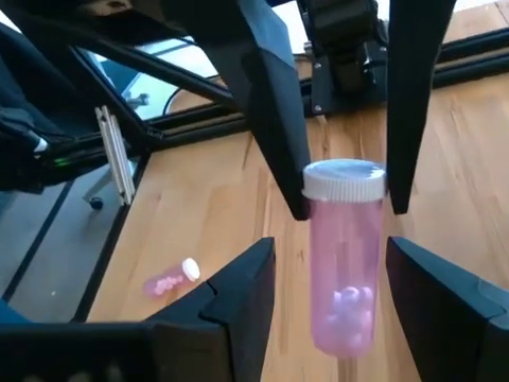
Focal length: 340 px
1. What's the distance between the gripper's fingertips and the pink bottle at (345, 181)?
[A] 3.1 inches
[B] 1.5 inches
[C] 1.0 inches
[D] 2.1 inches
C
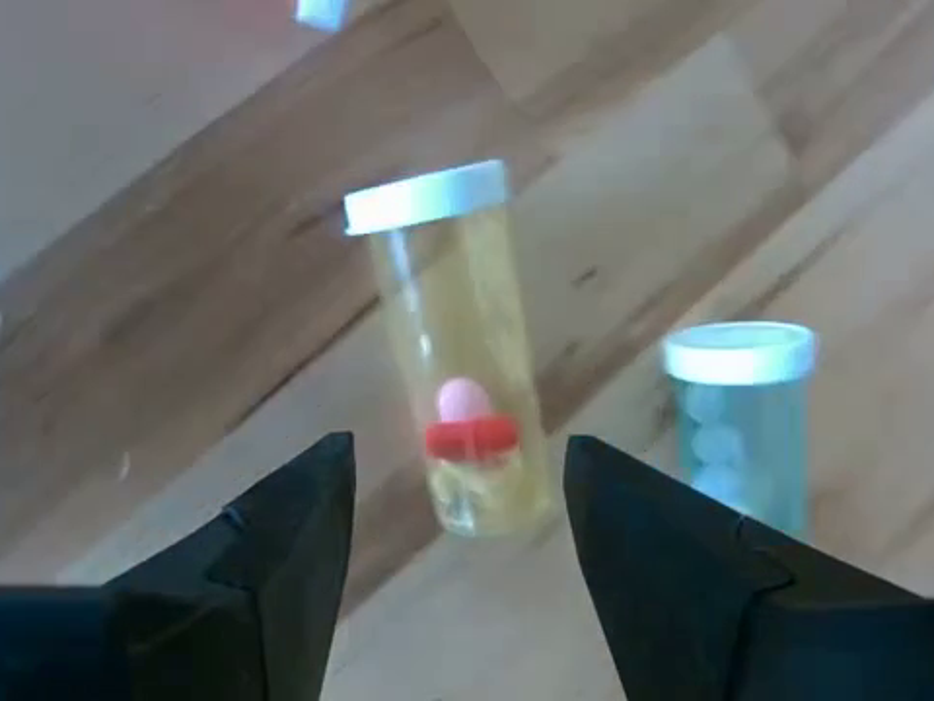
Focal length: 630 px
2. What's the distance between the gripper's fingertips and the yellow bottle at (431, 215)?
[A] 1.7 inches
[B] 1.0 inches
A
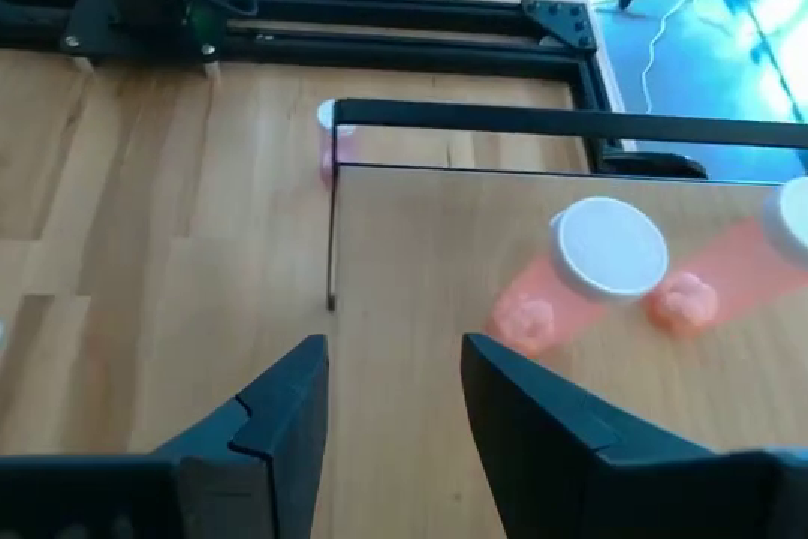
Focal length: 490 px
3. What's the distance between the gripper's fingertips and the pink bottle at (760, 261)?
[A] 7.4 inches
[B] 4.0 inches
B
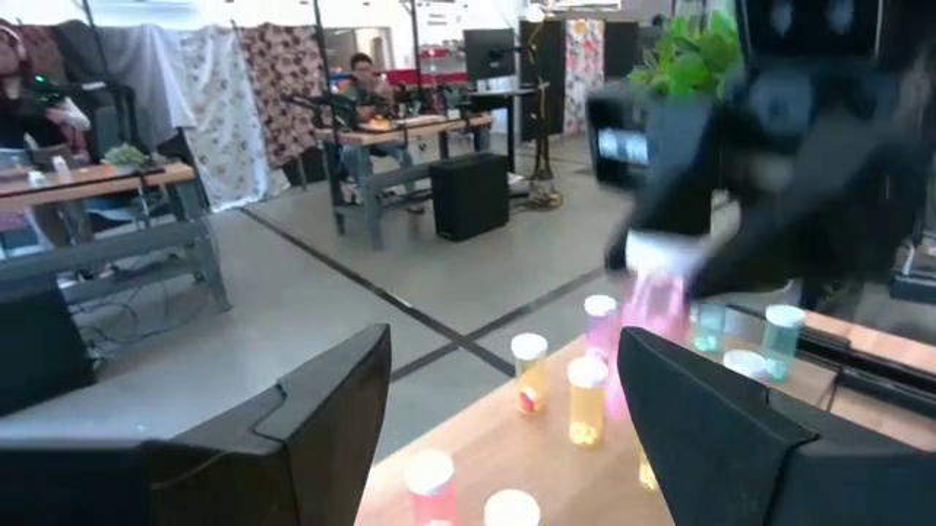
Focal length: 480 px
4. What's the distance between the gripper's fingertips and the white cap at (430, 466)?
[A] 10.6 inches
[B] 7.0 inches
B
